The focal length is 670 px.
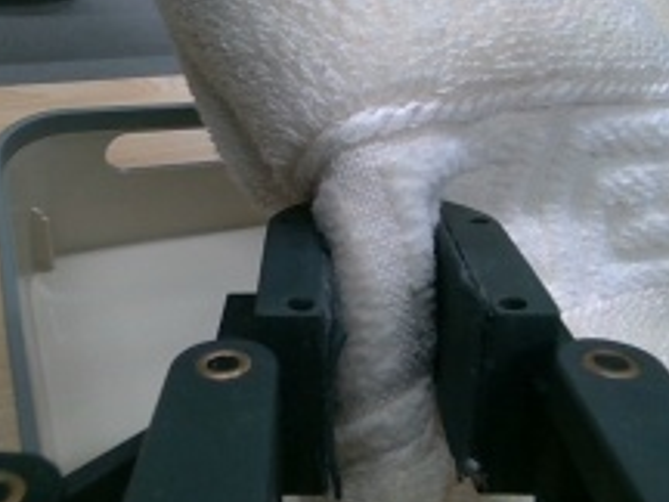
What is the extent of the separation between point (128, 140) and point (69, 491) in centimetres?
31.8

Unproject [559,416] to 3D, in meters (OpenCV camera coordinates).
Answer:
(0.023, 0.017, 0.071)

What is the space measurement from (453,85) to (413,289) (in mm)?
32

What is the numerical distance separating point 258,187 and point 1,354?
254mm

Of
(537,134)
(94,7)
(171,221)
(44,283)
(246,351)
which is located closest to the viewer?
(246,351)

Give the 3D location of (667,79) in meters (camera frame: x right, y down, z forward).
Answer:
(0.062, -0.032, 0.126)

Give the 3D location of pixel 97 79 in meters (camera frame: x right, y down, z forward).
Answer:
(-0.551, -0.400, 1.516)

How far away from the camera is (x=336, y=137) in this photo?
0.308 feet

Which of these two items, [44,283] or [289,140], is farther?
[44,283]

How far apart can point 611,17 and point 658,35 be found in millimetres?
14

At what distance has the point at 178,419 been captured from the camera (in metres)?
0.062

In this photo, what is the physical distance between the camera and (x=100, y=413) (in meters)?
0.298

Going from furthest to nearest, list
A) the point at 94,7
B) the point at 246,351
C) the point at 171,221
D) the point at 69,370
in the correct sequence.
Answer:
1. the point at 94,7
2. the point at 171,221
3. the point at 69,370
4. the point at 246,351

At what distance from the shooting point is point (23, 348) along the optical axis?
0.217m

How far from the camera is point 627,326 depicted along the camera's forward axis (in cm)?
12.0

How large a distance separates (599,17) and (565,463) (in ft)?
0.267

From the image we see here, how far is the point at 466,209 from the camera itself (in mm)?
102

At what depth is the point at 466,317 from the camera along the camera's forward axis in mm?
83

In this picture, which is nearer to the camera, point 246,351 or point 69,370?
point 246,351

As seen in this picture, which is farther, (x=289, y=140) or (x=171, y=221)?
(x=171, y=221)

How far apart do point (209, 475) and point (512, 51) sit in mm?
82

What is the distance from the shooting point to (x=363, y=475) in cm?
9.3

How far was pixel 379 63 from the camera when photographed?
9.4cm
